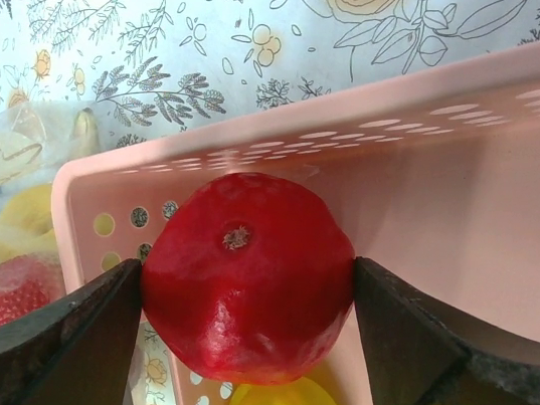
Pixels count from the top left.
Is the red fruit @ 247,268 found to the left or right of the pink basket @ 485,163 in this wrist-cam image?
a) left b) right
=> a)
The pink basket @ 485,163 remains still. In the picture, must the red fruit @ 247,268 travel down or up to get to it?
a) down b) up
=> b)
Is the red fruit @ 247,268 too wide to grasp if the fingers open to 5 inches?
a) No b) Yes
=> a)
